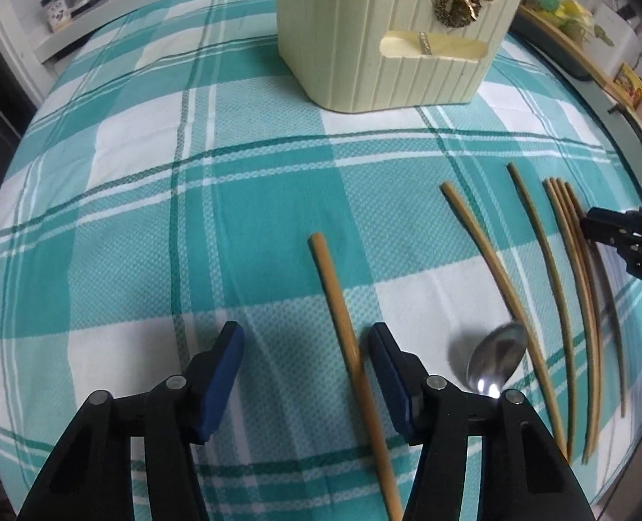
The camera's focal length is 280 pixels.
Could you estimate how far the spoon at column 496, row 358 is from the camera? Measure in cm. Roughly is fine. It's roughly 10cm from the lens.
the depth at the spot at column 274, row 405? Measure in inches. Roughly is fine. Its depth is about 4in.
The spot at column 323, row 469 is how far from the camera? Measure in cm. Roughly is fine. Depth: 10cm.
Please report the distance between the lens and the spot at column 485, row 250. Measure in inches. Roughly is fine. 5in from the camera.
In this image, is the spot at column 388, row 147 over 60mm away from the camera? Yes.
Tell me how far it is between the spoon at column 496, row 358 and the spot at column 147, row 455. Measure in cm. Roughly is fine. That's roughly 13cm.
